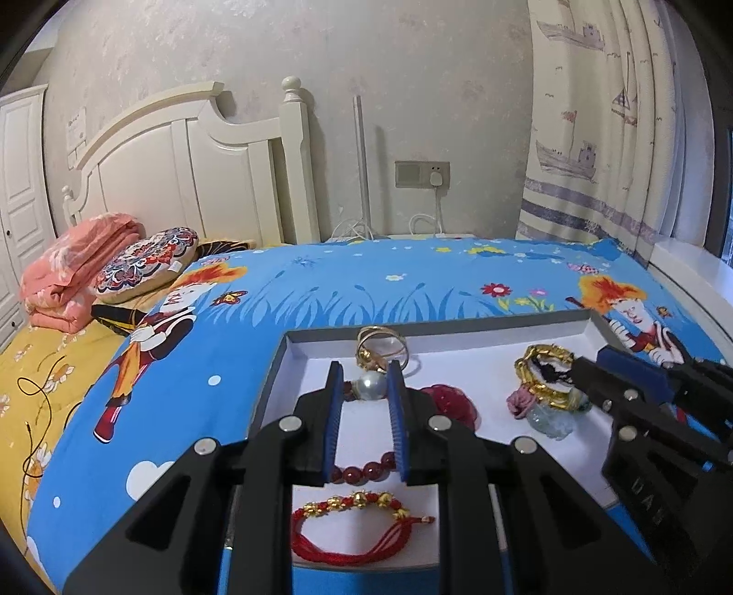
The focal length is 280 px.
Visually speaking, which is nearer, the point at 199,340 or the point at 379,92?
the point at 199,340

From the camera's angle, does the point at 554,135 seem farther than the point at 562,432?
Yes

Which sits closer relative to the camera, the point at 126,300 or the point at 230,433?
the point at 230,433

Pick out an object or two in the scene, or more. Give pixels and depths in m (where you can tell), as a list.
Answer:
- folded pink blanket [73, 270]
- white headboard [193, 170]: 0.793 m
- patterned round cushion [147, 261]: 0.559 m
- shallow white tray [481, 341]: 0.221 m
- gold bangle [545, 371]
- cartoon-print cover [367, 284]: 0.344 m

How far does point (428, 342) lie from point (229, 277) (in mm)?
294

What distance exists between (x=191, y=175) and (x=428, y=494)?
1101 mm

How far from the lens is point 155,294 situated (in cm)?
56.5

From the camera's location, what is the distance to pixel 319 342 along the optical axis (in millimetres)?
225

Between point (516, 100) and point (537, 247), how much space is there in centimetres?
63.0

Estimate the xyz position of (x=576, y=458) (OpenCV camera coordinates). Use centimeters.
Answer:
(14.0, 10.5, 12.6)

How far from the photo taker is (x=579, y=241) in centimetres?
52.9

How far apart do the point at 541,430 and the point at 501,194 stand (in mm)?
879

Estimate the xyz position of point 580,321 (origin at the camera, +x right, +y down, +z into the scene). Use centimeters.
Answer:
(20.7, 2.0, 21.4)

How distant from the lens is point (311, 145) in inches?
31.10

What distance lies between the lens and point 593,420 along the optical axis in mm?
145

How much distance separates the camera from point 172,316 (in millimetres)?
298

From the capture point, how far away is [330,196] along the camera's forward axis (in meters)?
0.876

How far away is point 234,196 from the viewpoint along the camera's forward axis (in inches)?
33.40
